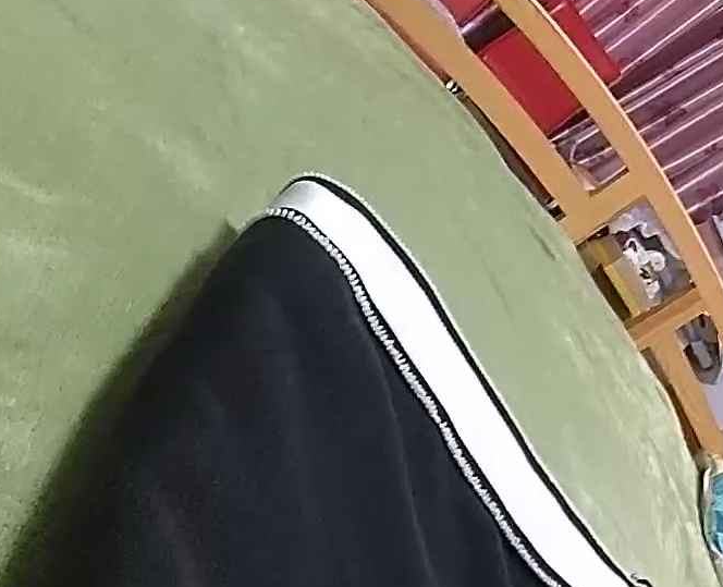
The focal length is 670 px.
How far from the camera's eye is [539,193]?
1.215 metres

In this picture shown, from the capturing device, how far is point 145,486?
122 mm

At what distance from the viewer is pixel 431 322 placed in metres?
0.267

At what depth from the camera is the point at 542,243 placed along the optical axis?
100.2cm

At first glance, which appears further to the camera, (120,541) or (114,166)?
(114,166)

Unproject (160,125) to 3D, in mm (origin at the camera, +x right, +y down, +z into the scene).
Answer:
(-86, -80, 295)

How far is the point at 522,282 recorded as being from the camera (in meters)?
0.731

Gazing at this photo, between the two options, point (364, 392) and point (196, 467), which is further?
point (364, 392)

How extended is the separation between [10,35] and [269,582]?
0.245 meters

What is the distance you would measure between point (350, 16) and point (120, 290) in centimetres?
85.3

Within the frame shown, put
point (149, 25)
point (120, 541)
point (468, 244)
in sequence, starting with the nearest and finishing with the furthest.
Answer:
point (120, 541) → point (149, 25) → point (468, 244)

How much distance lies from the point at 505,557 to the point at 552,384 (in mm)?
357

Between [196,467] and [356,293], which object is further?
[356,293]

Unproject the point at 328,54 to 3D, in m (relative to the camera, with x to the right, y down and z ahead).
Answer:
(-0.019, -0.255, 0.689)

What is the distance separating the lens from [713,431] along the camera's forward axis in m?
1.417

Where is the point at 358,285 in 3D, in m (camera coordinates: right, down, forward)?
(-0.001, -0.003, 0.240)

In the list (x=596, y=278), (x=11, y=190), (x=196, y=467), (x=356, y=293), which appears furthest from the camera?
(x=596, y=278)

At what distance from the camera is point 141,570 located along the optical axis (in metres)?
0.105

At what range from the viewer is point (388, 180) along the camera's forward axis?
534 mm

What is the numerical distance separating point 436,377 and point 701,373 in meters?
2.483

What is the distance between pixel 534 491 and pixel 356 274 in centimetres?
12.5

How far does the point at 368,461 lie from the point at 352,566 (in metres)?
0.034

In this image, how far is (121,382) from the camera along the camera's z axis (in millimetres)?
170
